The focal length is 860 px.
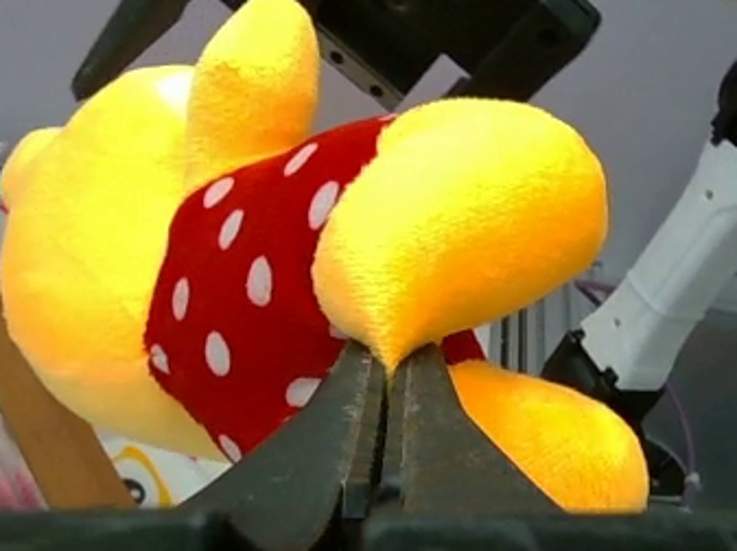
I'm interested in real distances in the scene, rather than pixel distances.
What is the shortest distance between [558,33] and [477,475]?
8.21 inches

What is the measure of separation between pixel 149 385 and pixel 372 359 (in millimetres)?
80

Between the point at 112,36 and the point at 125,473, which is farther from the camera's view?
the point at 125,473

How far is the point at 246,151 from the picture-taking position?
0.637ft

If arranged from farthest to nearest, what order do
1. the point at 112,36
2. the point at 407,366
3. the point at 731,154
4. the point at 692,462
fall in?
the point at 692,462, the point at 731,154, the point at 112,36, the point at 407,366

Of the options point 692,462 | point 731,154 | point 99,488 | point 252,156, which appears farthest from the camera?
point 692,462

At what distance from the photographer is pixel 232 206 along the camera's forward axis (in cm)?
17.2

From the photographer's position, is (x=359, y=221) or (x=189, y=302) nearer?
(x=359, y=221)

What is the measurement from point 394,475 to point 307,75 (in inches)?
5.10

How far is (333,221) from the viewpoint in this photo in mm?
139

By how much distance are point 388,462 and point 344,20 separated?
25.4cm

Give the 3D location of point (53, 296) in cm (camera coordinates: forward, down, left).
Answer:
(19.9, 0.5, 7.1)

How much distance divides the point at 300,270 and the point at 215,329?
0.028 metres

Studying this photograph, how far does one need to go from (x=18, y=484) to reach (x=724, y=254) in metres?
0.446

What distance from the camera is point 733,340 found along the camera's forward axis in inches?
35.92

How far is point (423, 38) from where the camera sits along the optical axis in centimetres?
30.2

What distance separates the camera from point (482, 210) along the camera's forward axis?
134mm

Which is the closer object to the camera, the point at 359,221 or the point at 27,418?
the point at 359,221

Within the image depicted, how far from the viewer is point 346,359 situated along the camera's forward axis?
127mm

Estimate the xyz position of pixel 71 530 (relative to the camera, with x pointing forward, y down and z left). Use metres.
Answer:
(0.035, 0.010, 0.012)

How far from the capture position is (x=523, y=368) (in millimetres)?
839

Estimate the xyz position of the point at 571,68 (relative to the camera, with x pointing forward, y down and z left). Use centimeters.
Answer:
(82.4, -20.3, -20.0)

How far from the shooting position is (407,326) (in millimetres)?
129
